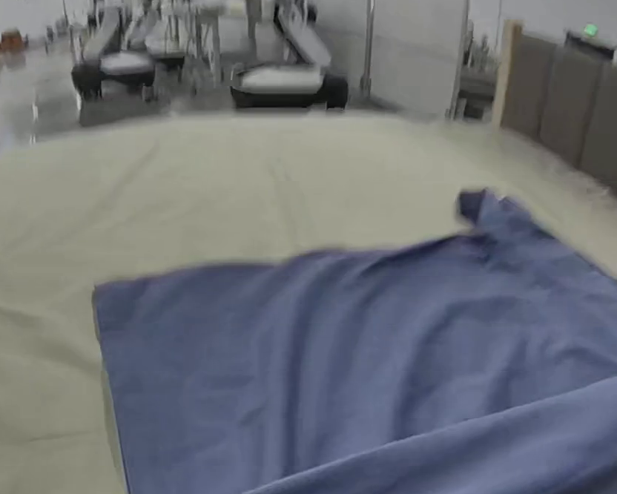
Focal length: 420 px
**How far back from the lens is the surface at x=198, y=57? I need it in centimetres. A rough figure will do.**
461 cm

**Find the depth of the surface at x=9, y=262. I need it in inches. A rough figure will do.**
14 in

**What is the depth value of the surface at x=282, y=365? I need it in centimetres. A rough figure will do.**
27 cm

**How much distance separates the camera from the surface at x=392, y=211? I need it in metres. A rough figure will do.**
0.56 m

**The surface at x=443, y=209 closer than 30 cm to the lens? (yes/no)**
no

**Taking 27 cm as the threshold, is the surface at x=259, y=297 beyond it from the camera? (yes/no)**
yes

